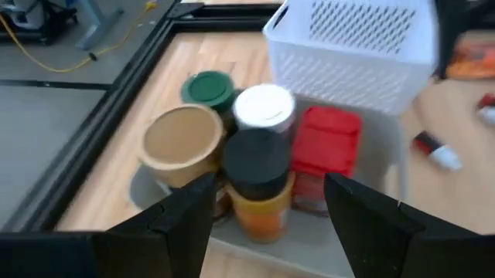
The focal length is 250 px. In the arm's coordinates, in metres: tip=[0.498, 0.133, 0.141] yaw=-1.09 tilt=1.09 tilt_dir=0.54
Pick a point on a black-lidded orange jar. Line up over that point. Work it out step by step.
Black-lidded orange jar: pixel (259, 183)
Going straight down, the gripper lands at: (278, 261)
Offset right in the image ≈ -0.008 m
Offset up in the image ≈ 0.021 m
Image right, in the arm's axes = (cos(yaw), sin(yaw)) = (cos(-1.09), sin(-1.09)) = (0.462, -0.887)
Image up, in the arm's axes = (-sin(yaw), cos(yaw)) = (0.887, 0.462)
Move = offset right × image right + offset up × image up = -0.008 × (0.462, -0.887) + 0.021 × (0.887, 0.462) = (0.015, 0.017) m
Target = tip + move = (0.498, 0.133) + (0.015, 0.017) = (0.513, 0.150) m
Length of the move = √(0.015² + 0.017²) = 0.023 m
Lined up to begin with (within 0.02 m)? 0.023 ≥ 0.02, so no
